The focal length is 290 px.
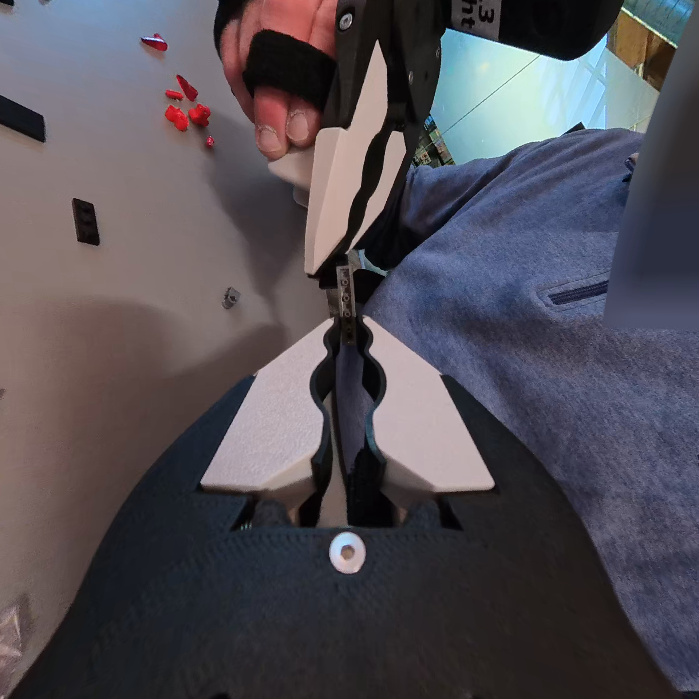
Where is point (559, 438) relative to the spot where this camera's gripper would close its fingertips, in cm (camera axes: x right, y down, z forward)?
(12.7, 6.9, 2.6)

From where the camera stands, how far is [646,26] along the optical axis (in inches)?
84.84

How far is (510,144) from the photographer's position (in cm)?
225.7

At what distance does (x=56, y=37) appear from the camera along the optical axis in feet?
0.591

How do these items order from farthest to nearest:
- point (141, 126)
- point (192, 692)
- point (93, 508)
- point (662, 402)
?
point (141, 126) → point (662, 402) → point (93, 508) → point (192, 692)

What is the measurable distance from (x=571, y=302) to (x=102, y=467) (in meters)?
0.279

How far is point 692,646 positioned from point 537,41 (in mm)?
302

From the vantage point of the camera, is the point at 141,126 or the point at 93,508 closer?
the point at 93,508

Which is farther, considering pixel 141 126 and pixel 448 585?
pixel 141 126

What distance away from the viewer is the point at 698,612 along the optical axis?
0.463 ft

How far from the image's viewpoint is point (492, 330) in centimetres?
22.1

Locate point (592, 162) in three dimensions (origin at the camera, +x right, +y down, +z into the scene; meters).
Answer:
(0.220, -0.169, 0.266)

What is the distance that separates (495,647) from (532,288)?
0.750ft

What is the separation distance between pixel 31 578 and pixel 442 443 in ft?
0.456

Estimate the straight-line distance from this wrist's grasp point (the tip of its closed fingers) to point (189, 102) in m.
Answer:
0.268

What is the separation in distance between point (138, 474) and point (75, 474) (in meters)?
0.021

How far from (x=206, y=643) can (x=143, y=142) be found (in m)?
0.274

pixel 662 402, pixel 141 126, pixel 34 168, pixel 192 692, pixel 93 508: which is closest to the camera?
pixel 192 692

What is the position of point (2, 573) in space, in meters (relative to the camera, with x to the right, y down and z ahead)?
(-0.109, 0.070, 0.092)

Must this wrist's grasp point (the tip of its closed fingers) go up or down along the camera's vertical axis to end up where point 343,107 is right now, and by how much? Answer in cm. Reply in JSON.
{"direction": "up", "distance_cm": 8.8}

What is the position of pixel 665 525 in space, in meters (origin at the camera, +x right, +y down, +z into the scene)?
(0.161, 0.089, 0.149)

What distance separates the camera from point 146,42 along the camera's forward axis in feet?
0.789

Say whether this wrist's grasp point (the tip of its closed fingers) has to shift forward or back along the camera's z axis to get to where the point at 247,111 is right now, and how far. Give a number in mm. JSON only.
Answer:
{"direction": "forward", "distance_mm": 26}

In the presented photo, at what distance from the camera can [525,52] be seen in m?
2.015

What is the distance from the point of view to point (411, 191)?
38.6cm

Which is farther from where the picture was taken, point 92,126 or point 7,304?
point 92,126

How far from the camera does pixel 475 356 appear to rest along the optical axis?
220 mm
